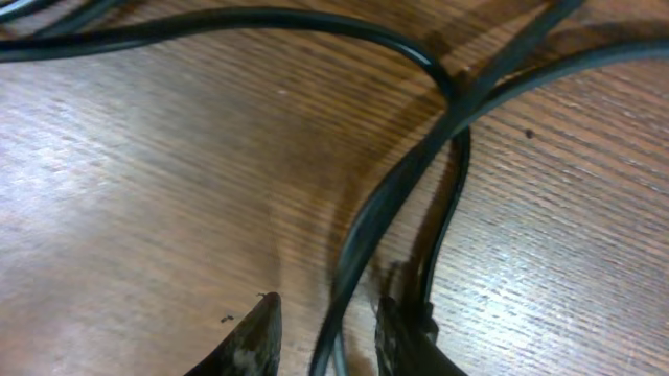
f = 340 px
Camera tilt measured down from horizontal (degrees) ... 69
